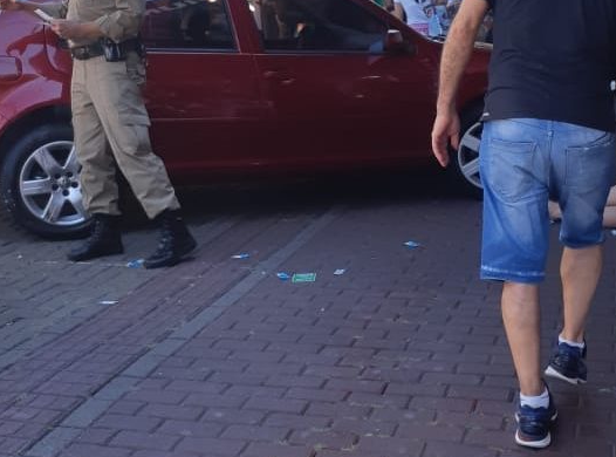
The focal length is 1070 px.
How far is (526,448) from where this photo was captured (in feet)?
12.2

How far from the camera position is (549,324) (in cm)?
509

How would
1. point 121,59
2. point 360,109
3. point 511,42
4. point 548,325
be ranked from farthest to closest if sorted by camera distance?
point 360,109
point 121,59
point 548,325
point 511,42

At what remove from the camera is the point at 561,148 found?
3539mm

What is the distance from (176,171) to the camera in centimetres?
722

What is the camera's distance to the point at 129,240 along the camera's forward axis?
708 cm

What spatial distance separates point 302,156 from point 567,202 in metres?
3.93

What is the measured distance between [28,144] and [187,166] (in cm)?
104

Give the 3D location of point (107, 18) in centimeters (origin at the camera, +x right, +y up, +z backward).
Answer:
(-113, 119, -606)

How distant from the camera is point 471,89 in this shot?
7.86 m

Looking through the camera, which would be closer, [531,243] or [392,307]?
[531,243]

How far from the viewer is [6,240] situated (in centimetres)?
715

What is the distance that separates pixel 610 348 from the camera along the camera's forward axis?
4.71 meters

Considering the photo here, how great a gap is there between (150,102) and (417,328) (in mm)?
2797

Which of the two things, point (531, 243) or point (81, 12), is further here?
point (81, 12)

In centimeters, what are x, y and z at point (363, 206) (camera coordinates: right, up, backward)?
(41, 16, -795)

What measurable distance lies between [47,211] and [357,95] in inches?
88.7

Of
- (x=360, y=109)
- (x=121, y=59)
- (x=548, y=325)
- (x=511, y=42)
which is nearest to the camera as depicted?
(x=511, y=42)

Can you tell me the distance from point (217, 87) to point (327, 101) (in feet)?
2.62

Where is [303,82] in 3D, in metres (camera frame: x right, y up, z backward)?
(-0.03, 1.01, -7.37)

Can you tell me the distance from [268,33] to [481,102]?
1681 mm

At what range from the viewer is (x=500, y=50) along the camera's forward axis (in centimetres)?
363

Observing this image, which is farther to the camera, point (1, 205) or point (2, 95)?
point (1, 205)
